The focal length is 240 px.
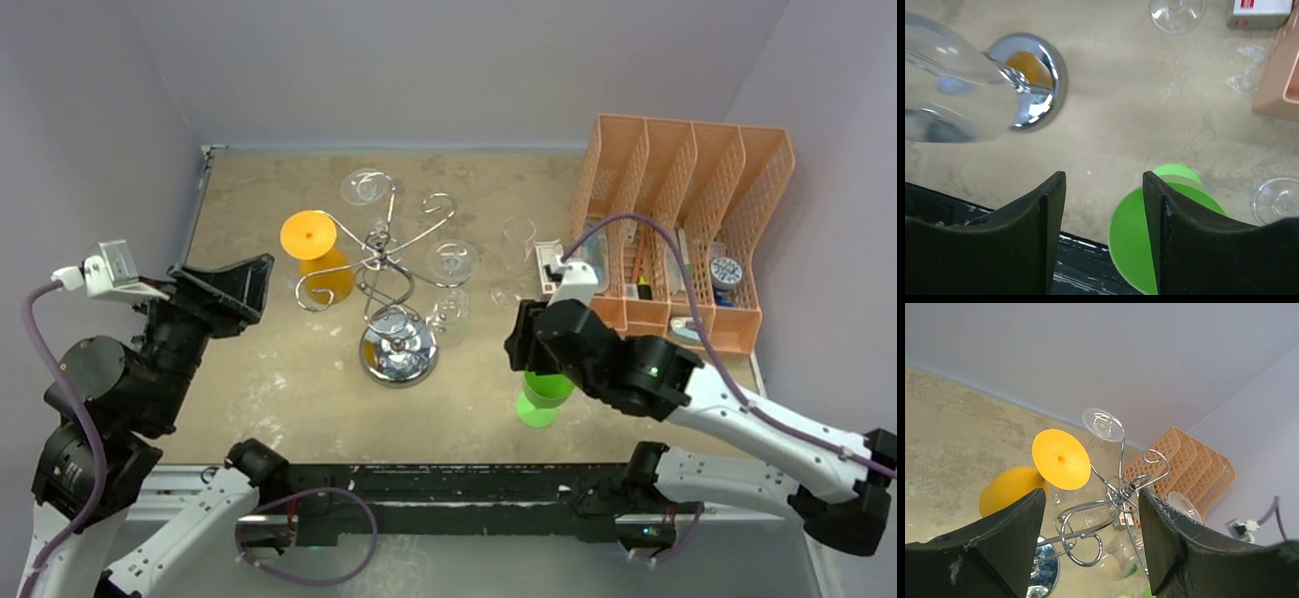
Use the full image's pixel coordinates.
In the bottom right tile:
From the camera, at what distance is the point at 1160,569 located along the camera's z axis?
93 mm

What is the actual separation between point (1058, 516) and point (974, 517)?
197 mm

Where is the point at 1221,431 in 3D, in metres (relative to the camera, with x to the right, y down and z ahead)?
(0.482, -0.089, 0.984)

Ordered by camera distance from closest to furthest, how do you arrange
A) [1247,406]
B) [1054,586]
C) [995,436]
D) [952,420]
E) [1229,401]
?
1. [1054,586]
2. [952,420]
3. [995,436]
4. [1247,406]
5. [1229,401]

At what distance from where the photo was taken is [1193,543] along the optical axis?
66 mm

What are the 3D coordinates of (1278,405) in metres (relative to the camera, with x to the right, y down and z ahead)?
(0.613, -0.168, 0.837)

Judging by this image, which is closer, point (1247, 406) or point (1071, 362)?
point (1071, 362)

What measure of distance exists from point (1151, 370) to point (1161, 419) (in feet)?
0.857

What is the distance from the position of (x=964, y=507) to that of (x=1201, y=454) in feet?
2.295

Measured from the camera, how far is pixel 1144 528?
12.7 centimetres

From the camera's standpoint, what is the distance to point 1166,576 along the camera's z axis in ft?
0.279

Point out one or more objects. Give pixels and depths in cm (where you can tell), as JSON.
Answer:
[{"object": "orange glass", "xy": [1060, 459]}, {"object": "rack", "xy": [1114, 495], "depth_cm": 32.0}]

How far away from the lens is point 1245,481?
34.05 inches

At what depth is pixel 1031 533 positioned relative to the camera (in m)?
0.119

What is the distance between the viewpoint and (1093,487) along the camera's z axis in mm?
766

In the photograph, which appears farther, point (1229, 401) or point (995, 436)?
point (1229, 401)

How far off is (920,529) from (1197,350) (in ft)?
2.851

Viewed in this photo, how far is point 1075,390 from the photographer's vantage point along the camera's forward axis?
811mm
